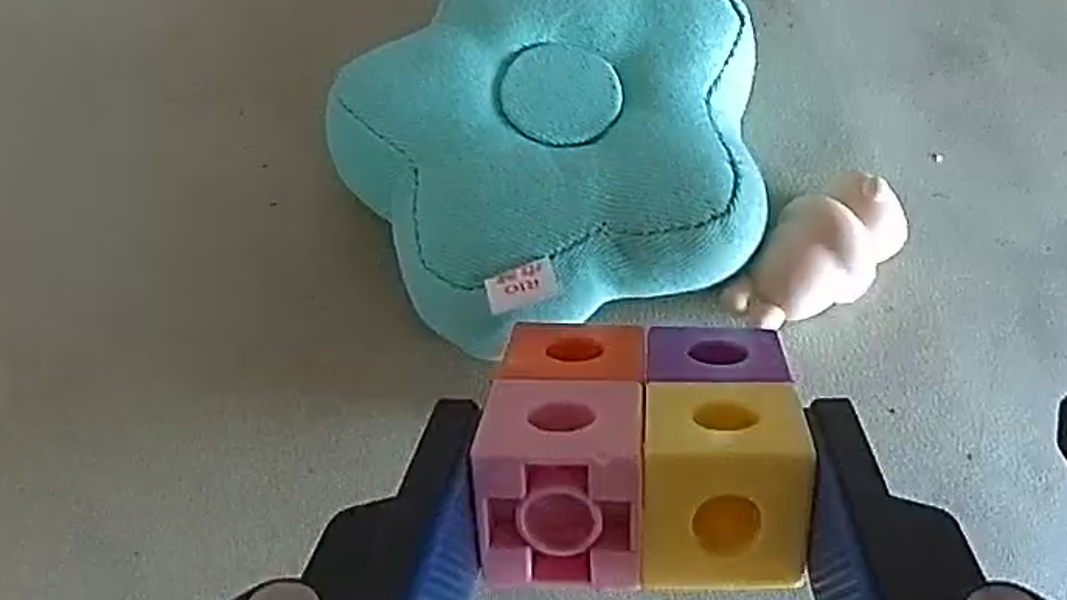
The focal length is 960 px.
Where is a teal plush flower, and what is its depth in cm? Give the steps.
Position in the image: (563, 106)
Edges: (356, 194), (752, 66)
Apparent size = √((752 − 356)² + (194 − 66)²) = 416 px
Actual size ≈ 7.3 cm
Distance = focal length × actual size / apparent size = 960 × 7.3 / 416 = 16.8 cm
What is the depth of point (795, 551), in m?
0.108
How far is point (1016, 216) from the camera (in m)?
0.186
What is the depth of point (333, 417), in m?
0.152
